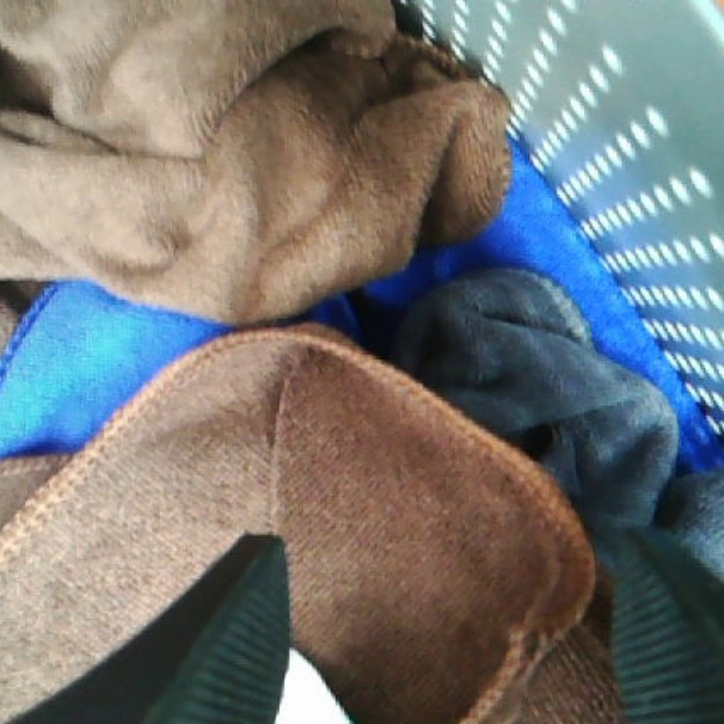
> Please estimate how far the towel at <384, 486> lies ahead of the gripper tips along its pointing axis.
0.046 m
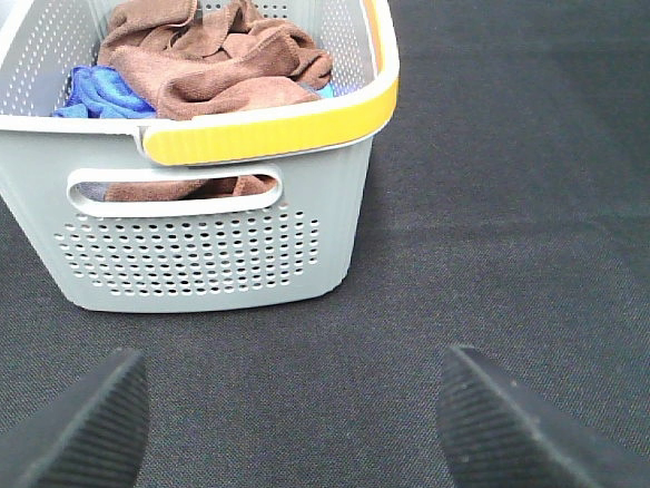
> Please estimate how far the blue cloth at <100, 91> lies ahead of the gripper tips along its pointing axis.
0.401 m
